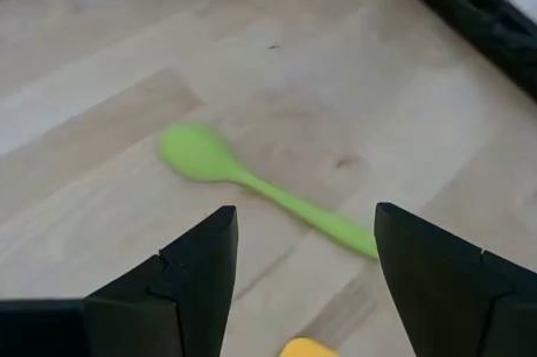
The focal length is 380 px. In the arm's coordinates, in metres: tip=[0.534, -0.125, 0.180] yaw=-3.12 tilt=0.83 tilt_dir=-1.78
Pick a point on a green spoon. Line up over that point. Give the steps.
Green spoon: pixel (241, 175)
Where the gripper would land: (222, 284)
Offset right in the picture ≈ 0.010 m
Offset up in the picture ≈ 0.082 m
Picture right, in the arm's axes = (cos(yaw), sin(yaw)) = (cos(-3.12), sin(-3.12)) = (-1.000, -0.022)
Picture up, in the arm's axes = (-sin(yaw), cos(yaw)) = (0.022, -1.000)
Move = offset right × picture right + offset up × picture up = 0.010 × (-1.000, -0.022) + 0.082 × (0.022, -1.000) = (-0.008, -0.082) m
Goal = tip + move = (0.534, -0.125) + (-0.008, -0.082) = (0.526, -0.207) m
Length of the move = √((-0.008)² + (-0.082)²) = 0.082 m
Lined up already (within 0.02 m)? 0.082 ≥ 0.02, so no
